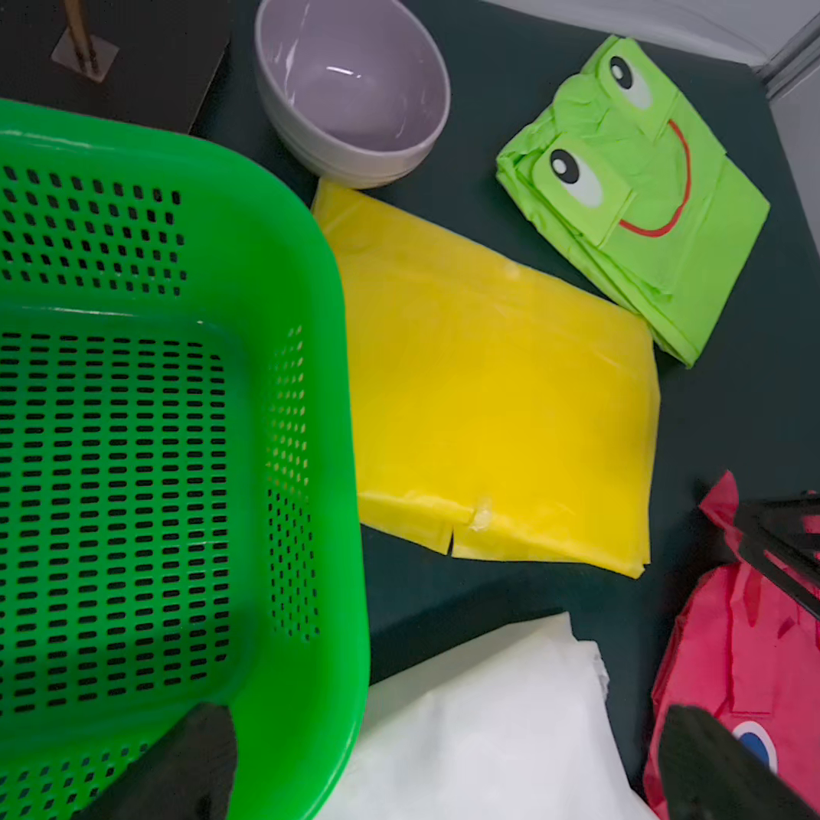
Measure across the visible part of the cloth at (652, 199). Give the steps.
Actual span ≈ 22.0 cm
Edge pixels: (552, 103), (736, 279)
Apparent span = √((736 - 552)² + (279 - 103)²) = 255 px
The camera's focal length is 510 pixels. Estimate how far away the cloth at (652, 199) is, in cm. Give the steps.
Depth = focal length × actual span / apparent span = 510 × 22.0 / 255 = 44.0 cm
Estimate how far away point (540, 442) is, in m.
0.33
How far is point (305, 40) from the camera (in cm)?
30.9
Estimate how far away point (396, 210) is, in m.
0.34
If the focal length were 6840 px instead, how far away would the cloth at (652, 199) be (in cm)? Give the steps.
Depth = focal length × actual span / apparent span = 6840 × 22.0 / 255 = 590.1 cm
